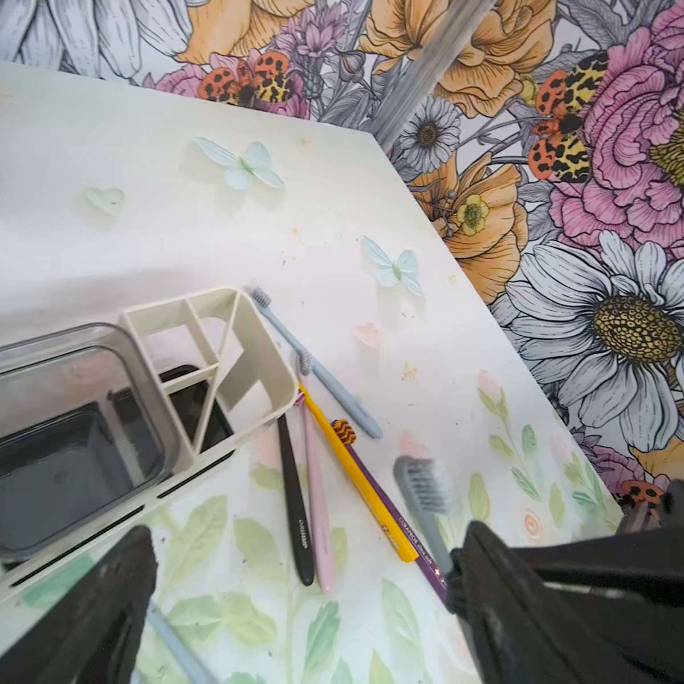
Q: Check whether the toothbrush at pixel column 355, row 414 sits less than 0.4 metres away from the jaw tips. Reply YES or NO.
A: YES
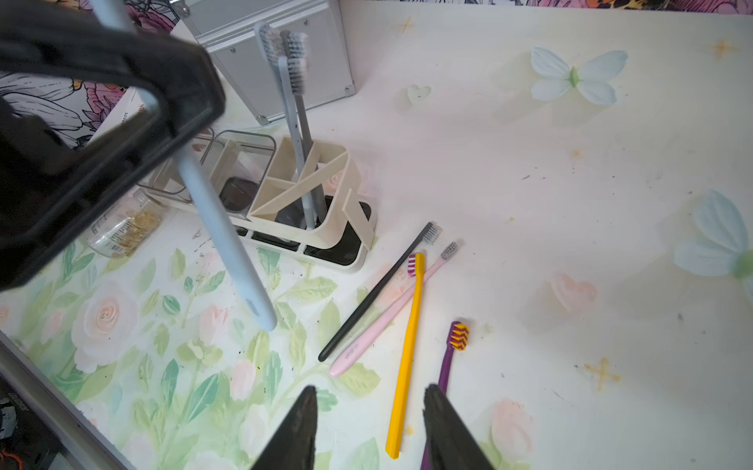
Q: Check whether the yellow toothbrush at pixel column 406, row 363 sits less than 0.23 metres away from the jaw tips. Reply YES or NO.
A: YES
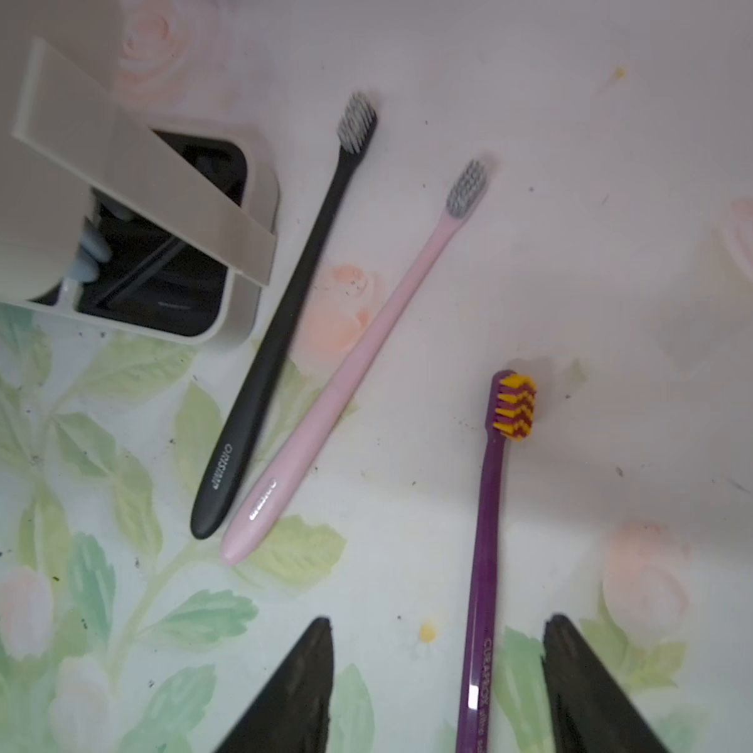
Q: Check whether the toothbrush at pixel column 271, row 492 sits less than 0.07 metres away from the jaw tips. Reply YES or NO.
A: NO
